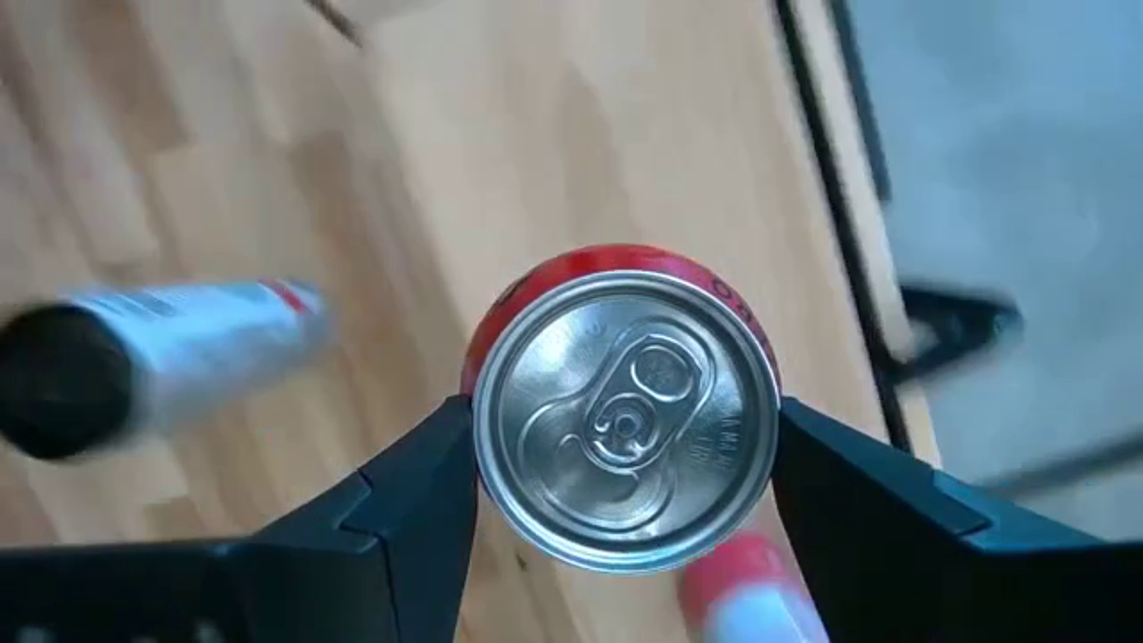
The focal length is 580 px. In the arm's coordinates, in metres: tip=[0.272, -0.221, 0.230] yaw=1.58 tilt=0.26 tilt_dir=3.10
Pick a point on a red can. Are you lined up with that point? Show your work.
Red can: pixel (624, 424)
Where the gripper would land: (638, 421)
Offset right in the image ~ -0.004 m
Offset up in the image ~ 0.001 m
Image right, in the arm's axes = (cos(yaw), sin(yaw)) = (cos(1.58), sin(1.58)) = (-0.009, 1.000)
Image up, in the arm's axes = (-sin(yaw), cos(yaw)) = (-1.000, -0.009)
Move = offset right * image right + offset up * image up = -0.004 * (-0.009, 1.000) + 0.001 * (-1.000, -0.009) = (-0.001, -0.004) m
Goal = tip + move = (0.272, -0.221) + (-0.001, -0.004) = (0.271, -0.225) m
Distance to move = sqrt((-0.001)**2 + (-0.004)**2) = 0.004 m
Lined up (within 0.02 m)? 0.004 < 0.02, so yes
